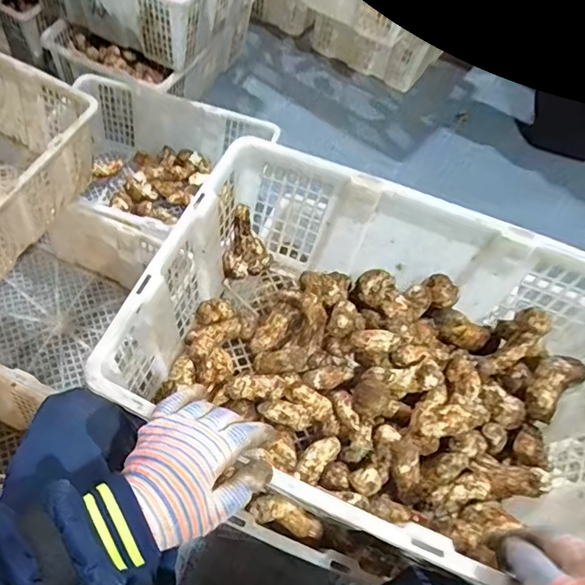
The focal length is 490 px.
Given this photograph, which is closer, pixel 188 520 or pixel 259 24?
pixel 188 520

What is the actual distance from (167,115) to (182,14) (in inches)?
7.20

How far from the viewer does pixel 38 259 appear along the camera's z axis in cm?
95.8

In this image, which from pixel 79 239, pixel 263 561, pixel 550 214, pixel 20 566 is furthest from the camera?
pixel 550 214

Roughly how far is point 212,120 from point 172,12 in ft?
0.659

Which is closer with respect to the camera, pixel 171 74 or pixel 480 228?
pixel 480 228

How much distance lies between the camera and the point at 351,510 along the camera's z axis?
1.255ft

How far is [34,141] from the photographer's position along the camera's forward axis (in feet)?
2.913

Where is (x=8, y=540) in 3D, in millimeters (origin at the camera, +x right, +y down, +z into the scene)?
(-176, 154, 257)

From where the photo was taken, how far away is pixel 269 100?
4.409ft

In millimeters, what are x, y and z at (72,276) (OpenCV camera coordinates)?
(-449, -32, 942)

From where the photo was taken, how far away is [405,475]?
1.647ft

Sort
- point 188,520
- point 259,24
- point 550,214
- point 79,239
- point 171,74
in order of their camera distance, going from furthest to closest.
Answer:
point 259,24 → point 550,214 → point 171,74 → point 79,239 → point 188,520

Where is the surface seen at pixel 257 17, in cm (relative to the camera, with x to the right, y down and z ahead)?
(-11.8, -71.1, 145.3)

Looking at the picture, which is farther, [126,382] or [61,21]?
[61,21]

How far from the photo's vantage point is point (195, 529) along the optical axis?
32.6 centimetres

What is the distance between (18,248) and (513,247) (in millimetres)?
712

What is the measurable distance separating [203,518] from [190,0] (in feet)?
3.269

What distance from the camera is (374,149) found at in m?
1.266

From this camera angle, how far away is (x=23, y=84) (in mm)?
828

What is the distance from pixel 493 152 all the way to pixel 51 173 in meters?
1.039

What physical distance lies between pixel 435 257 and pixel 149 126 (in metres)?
0.772

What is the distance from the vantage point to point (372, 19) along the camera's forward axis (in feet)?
4.044
